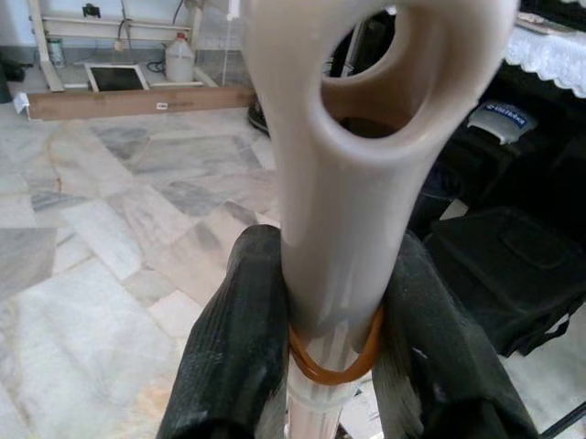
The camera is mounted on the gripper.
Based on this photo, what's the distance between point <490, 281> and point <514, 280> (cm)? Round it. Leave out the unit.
9
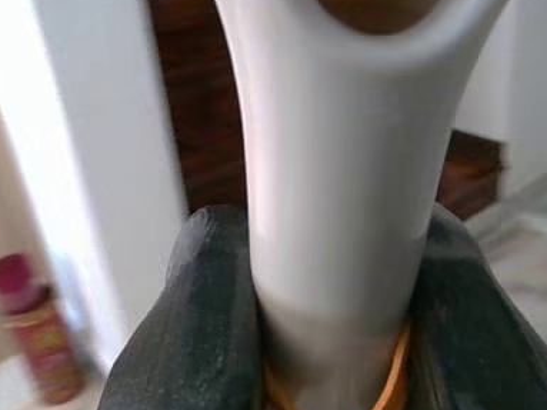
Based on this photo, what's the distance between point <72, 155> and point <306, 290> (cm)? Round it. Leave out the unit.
78
